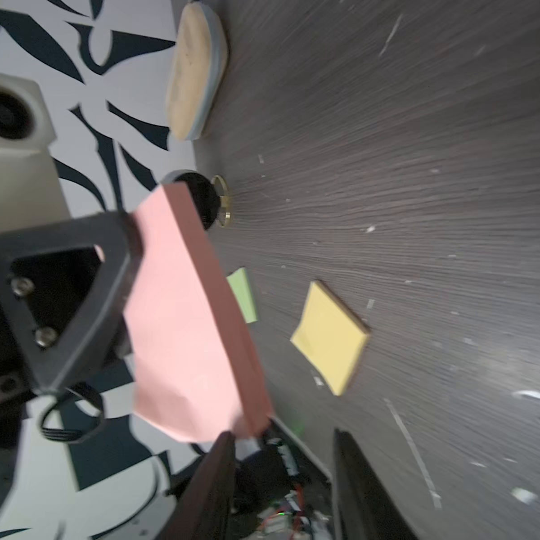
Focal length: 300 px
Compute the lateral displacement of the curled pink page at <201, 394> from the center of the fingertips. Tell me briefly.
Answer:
1.2 in left or so.
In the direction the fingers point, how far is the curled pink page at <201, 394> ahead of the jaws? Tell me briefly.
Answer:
0.4 in or so.
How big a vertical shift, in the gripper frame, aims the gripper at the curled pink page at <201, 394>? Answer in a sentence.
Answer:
Moving 0.4 in up aligns it.
